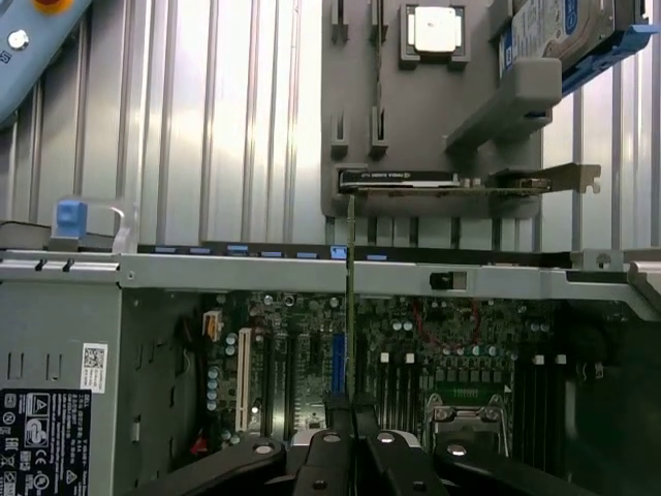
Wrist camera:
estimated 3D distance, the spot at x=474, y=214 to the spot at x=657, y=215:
0.186 metres.
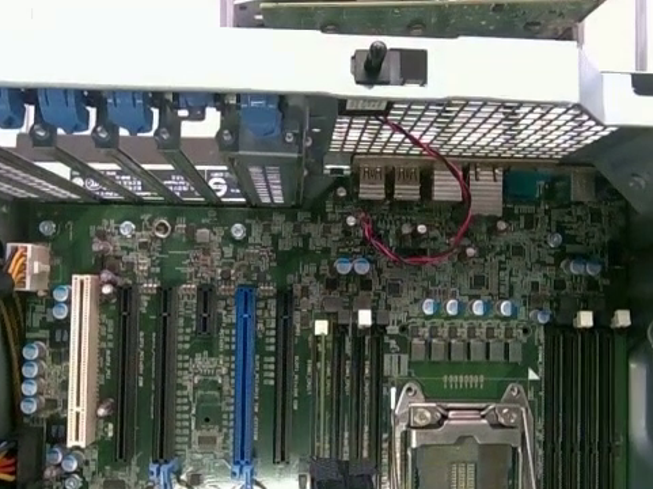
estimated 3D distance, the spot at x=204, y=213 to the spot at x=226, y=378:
0.088 metres.
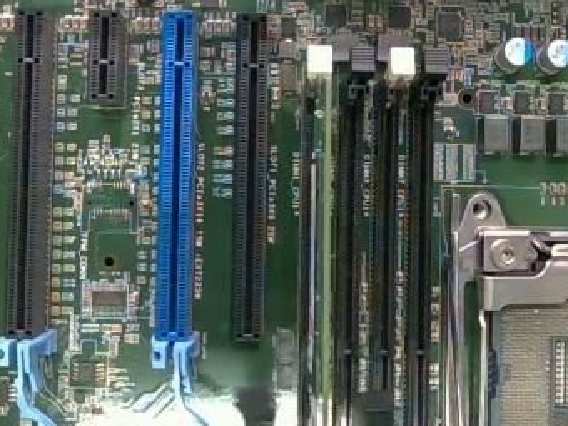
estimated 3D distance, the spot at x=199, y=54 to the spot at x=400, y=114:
0.061 metres.
